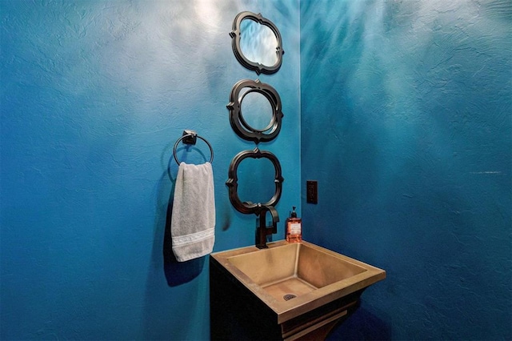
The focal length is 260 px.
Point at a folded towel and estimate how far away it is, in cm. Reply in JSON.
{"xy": [193, 212], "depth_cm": 94.2}
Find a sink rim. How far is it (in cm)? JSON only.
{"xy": [306, 298], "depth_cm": 78.0}
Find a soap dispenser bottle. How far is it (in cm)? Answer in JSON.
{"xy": [294, 228], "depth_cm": 124.2}
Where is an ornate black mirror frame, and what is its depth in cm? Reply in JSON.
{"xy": [235, 185], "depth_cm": 111.9}
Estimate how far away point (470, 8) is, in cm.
77.4
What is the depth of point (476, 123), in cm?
76.8
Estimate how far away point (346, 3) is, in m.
1.098
